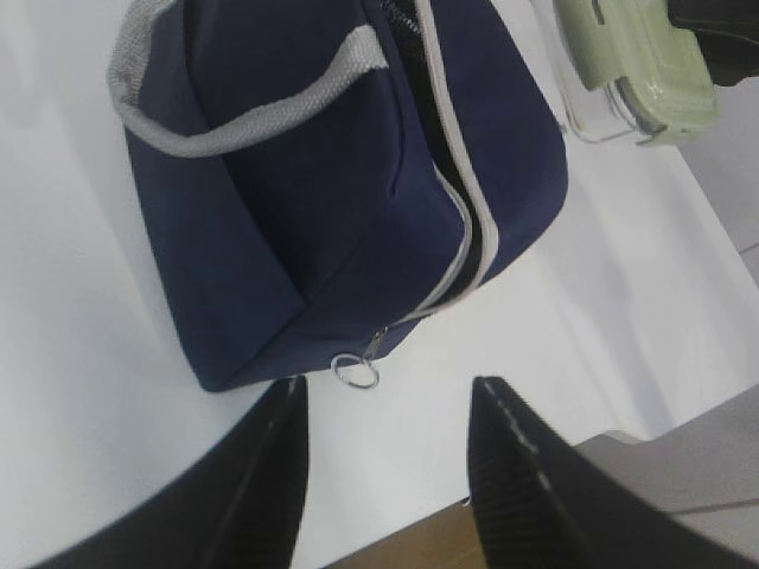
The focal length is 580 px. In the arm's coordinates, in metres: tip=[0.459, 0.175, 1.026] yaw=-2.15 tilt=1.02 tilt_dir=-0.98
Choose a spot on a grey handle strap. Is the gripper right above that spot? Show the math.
Grey handle strap: at (133, 56)
Where the gripper would land: (155, 528)
Offset right in the image ≈ -0.065 m
Offset up in the image ≈ 0.243 m
Image right, in the arm's axes = (cos(yaw), sin(yaw)) = (cos(-2.15), sin(-2.15)) = (-0.547, -0.837)
Image up, in the arm's axes = (-sin(yaw), cos(yaw)) = (0.837, -0.547)
Move = offset right × image right + offset up × image up = -0.065 × (-0.547, -0.837) + 0.243 × (0.837, -0.547) = (0.239, -0.079) m
New position = tip + move = (0.459, 0.175) + (0.239, -0.079) = (0.698, 0.096) m
Distance to move = √(0.239² + (-0.079)²) = 0.252 m
Lined up (within 0.02 m)? 0.252 ≥ 0.02, so no
